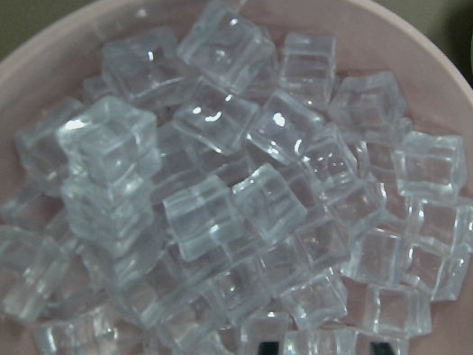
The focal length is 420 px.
nearer the camera? the pink bowl at (47, 70) or the ice at (309, 59)
a) the pink bowl
b) the ice
a)
What width must the gripper clear to close on the ice at (309, 59)? [centimeters]
2 cm
Between the ice at (309, 59) and the pink bowl at (47, 70), how far is it?
a) 9 cm
b) 5 cm
a)
